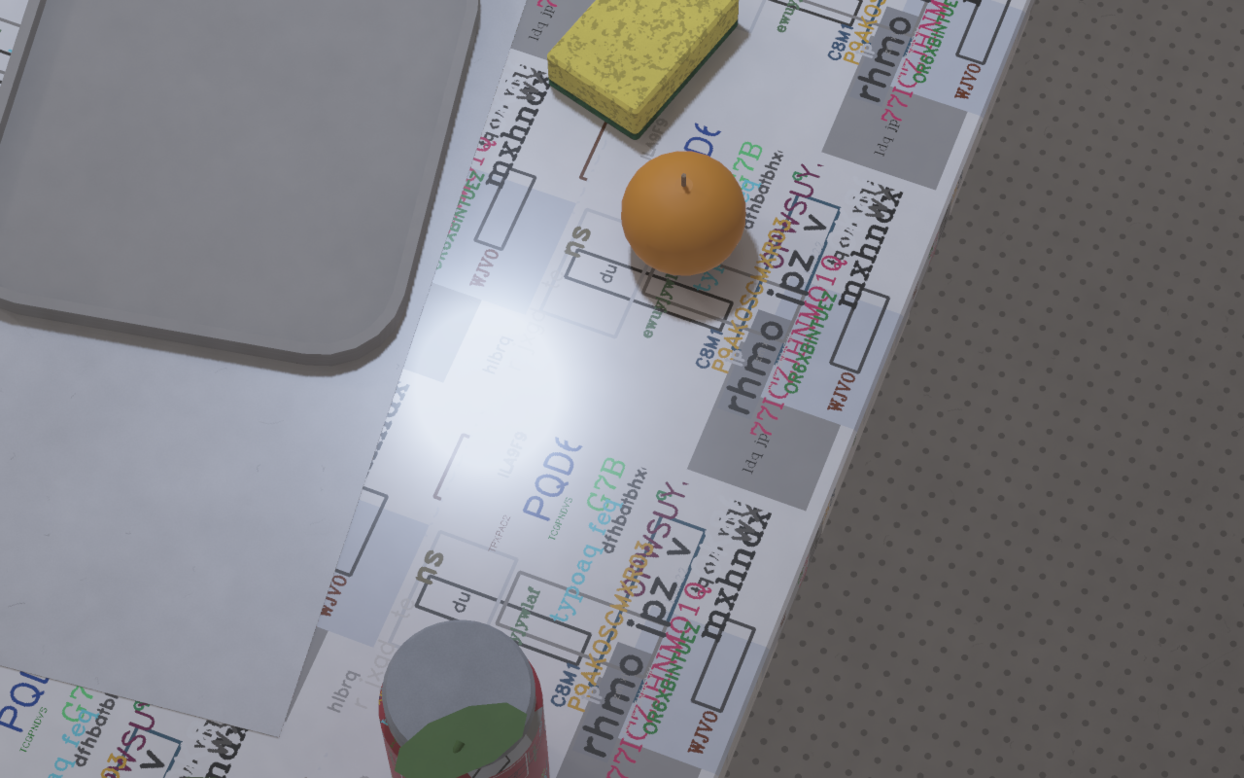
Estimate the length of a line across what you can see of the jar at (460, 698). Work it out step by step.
Real size ≈ 7.6 cm
Endpoints: (379, 698), (542, 698)
Size in pixels = 542 - 379 = 163 px
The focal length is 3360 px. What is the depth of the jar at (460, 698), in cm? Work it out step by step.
Depth = focal length · real size / size in pixels = 3360 · 7.6 / 163 = 156.7 cm
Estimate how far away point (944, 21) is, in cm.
188.2
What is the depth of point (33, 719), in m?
1.71
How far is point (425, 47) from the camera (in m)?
1.88
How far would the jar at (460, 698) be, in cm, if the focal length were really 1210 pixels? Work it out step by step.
Depth = focal length · real size / size in pixels = 1210 · 7.6 / 163 = 56.4 cm
